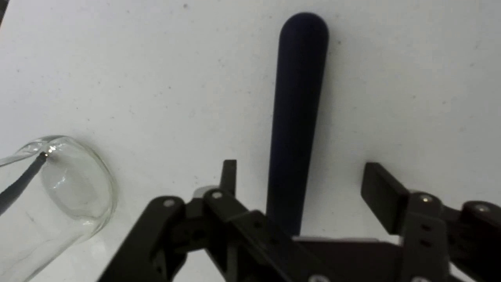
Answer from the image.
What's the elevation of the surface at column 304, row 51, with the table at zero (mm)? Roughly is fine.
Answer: Its height is 19 mm.
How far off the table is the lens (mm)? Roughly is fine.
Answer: The camera is at 168 mm.
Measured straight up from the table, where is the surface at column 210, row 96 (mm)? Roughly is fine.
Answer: Its height is 0 mm.
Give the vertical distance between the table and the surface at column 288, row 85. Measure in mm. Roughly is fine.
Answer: Its height is 18 mm.
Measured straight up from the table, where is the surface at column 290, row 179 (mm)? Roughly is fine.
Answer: It's 18 mm up.
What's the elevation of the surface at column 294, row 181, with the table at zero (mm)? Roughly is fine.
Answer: It's 17 mm up.
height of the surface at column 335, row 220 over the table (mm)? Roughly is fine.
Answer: Its height is 0 mm.
